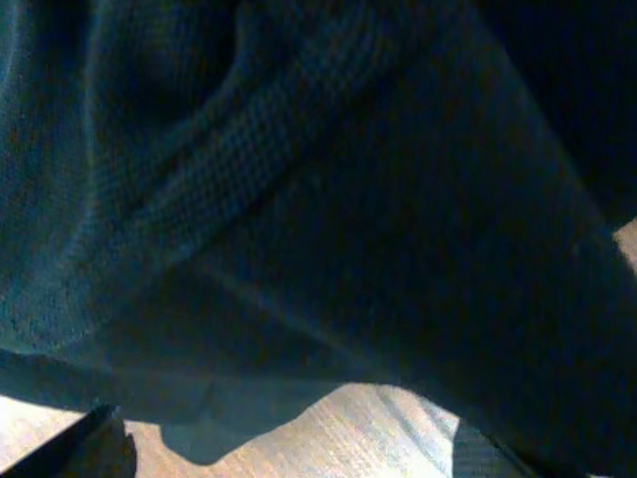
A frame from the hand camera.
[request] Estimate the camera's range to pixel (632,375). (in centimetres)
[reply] 6.8 cm
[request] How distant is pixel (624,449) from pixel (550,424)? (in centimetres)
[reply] 0.9 cm
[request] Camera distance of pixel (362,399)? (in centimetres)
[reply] 16.4 cm
